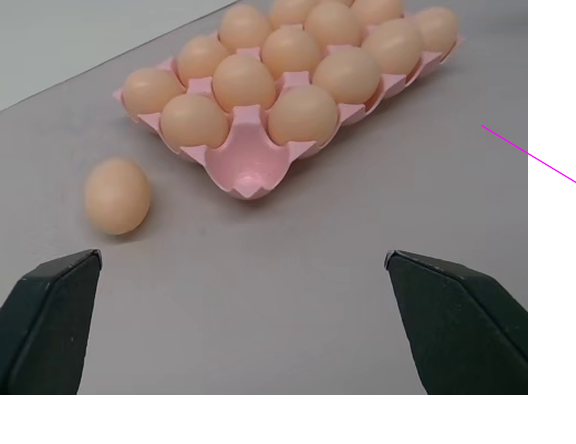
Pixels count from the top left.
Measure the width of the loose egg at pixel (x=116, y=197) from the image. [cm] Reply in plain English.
Around 3.7 centimetres, I'd say.
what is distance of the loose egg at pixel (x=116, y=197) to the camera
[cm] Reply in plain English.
The depth is 23.4 centimetres.
